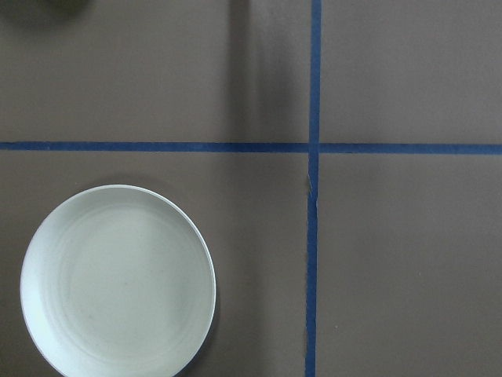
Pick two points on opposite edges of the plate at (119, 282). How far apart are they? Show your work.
Actual span ≈ 20.3 cm
Opposite edges: (20, 280), (215, 280)
Apparent span = 215 − 20 = 195 px
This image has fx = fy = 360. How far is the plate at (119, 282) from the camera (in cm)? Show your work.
Distance from the camera = focal length × actual span ÷ apparent span = 360 × 20.3 ÷ 195 = 37.5 cm
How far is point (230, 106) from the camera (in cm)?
38.0
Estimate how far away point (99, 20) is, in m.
0.400
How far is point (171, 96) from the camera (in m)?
0.387
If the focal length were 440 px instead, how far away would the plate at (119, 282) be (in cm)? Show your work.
Distance from the camera = focal length × actual span ÷ apparent span = 440 × 20.3 ÷ 195 = 45.8 cm
